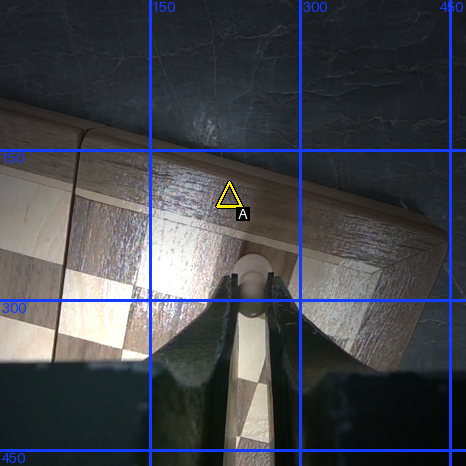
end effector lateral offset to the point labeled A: 0.4 inches left
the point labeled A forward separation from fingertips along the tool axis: 1.2 inches
